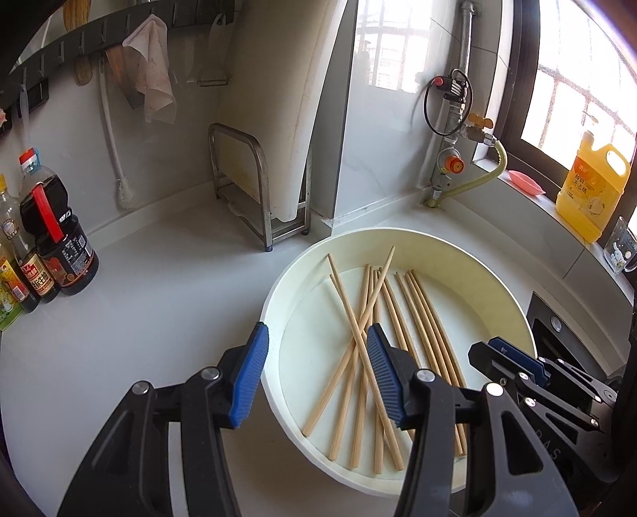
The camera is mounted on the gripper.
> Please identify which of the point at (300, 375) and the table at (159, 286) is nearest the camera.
Going with the point at (300, 375).
